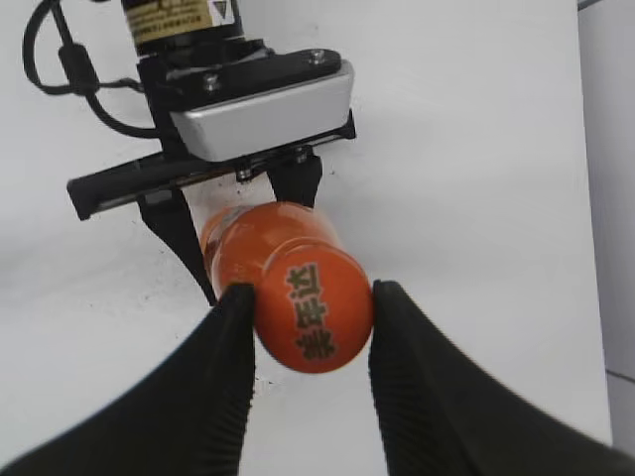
Prompt: Does pixel (x=482, y=65) lie farther from the camera than the cap located at (x=313, y=302)? (yes/no)
Response: yes

Prompt: the depth at pixel (x=51, y=66)?
Response: 35.1 centimeters

Prompt: Is the distance from the camera to pixel (x=20, y=273) greater than the distance to pixel (x=509, y=282)? (yes/no)
Response: no

